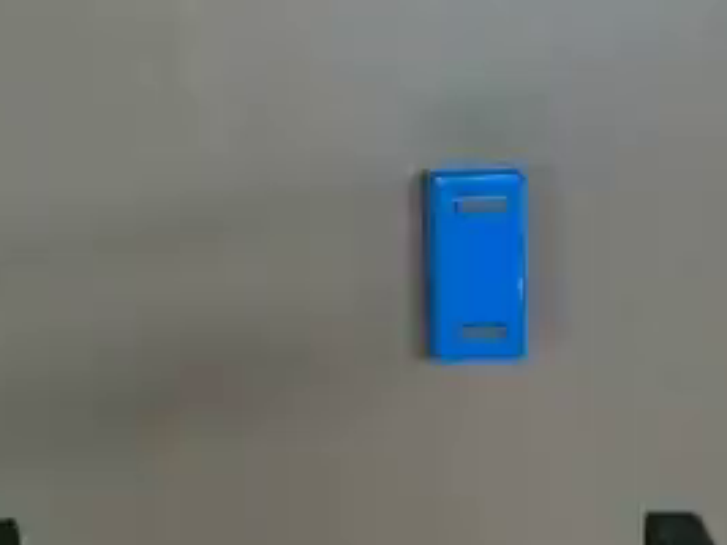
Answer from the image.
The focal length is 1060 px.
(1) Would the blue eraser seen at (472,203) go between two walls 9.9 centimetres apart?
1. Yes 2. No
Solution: 1
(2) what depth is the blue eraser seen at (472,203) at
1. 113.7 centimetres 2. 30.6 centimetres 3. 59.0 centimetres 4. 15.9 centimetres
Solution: 3
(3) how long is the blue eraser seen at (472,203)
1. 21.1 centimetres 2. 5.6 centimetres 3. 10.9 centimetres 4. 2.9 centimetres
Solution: 3
